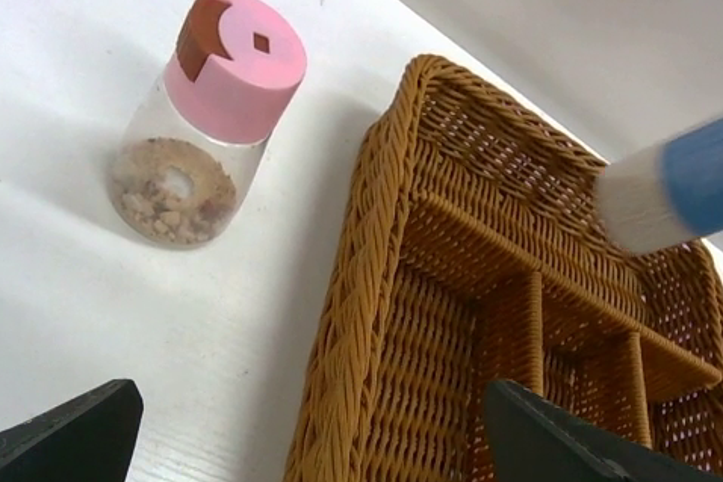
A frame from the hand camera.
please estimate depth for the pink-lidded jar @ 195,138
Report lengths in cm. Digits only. 23.4
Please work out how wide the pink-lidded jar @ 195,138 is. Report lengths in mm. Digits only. 50
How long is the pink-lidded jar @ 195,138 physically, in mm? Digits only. 115
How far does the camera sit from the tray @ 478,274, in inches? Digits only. 13.6
